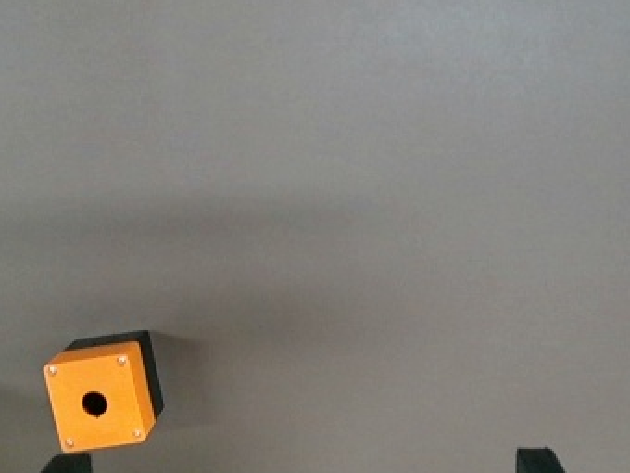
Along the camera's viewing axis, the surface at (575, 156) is 60.4 cm out.
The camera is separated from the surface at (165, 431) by 67.9 cm.
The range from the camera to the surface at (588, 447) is 65.7 cm.
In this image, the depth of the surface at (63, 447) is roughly 61.9 cm.
